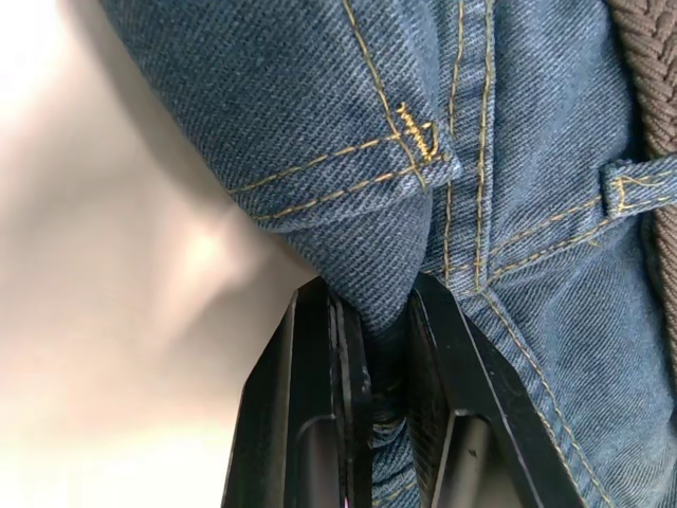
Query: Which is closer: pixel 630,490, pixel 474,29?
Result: pixel 474,29
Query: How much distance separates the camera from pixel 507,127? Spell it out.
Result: eighty-four millimetres
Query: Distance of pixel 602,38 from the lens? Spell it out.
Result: eighty-seven millimetres
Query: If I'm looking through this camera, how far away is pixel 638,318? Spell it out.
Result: one hundred sixteen millimetres
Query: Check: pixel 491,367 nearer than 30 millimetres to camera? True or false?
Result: false
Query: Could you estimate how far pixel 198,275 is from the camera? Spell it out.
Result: ninety-six millimetres
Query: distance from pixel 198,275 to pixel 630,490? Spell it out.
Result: one hundred forty-two millimetres
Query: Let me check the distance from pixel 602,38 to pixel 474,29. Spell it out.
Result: thirty-three millimetres
